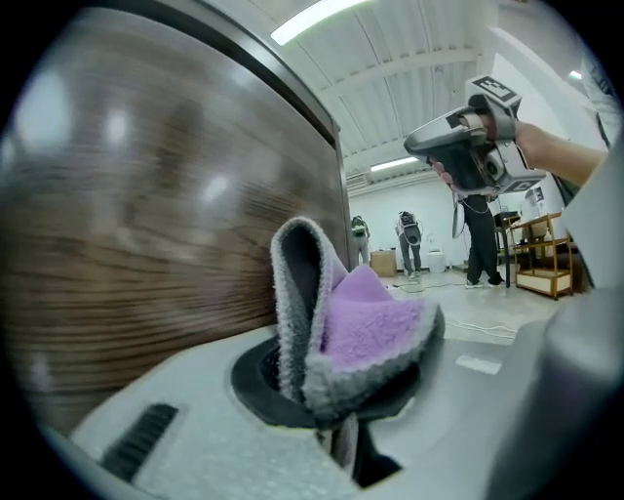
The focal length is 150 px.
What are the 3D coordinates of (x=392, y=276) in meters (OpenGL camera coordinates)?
(1.905, -0.766, -3.434)

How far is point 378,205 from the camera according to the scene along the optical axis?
430.6 cm

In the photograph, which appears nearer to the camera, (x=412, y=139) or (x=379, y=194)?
(x=412, y=139)

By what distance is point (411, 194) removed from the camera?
12.427 feet

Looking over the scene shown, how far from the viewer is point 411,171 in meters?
3.661

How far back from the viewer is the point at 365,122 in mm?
2194

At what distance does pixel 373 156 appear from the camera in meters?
3.144

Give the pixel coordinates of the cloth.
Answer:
[376,317]

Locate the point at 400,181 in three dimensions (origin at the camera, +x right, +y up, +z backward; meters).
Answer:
(2.419, 1.894, -3.740)

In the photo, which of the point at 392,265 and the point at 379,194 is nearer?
the point at 392,265

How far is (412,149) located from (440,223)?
462.0 cm

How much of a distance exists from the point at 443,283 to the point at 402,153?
3001mm

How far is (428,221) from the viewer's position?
3.535 m

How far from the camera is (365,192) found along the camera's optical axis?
4.448m

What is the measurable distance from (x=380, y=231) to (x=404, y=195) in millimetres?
1316

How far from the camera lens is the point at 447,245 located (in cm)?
322.3

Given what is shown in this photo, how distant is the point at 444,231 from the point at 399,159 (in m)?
2.314
